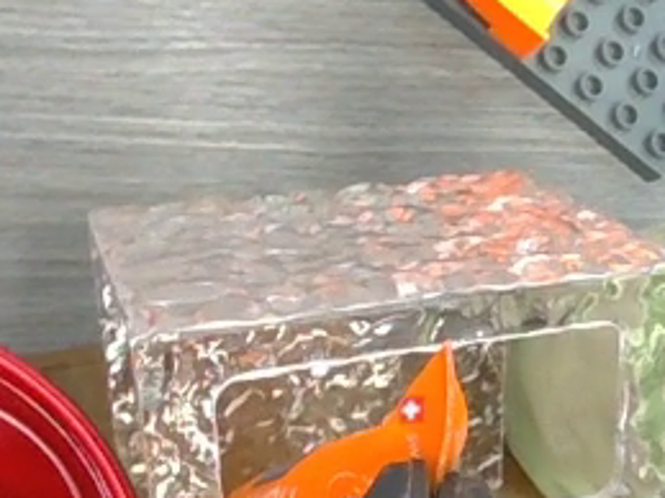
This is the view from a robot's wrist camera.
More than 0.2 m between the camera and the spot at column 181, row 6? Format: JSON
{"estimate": true}

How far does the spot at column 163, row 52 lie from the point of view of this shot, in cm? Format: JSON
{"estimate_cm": 35.2}

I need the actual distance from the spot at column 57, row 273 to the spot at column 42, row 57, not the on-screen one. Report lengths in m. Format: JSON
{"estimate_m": 0.064}

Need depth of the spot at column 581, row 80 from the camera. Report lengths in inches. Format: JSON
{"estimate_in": 14.8}

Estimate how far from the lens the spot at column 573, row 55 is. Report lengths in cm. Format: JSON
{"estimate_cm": 38.1}

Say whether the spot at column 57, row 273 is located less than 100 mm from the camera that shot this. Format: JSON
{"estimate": false}

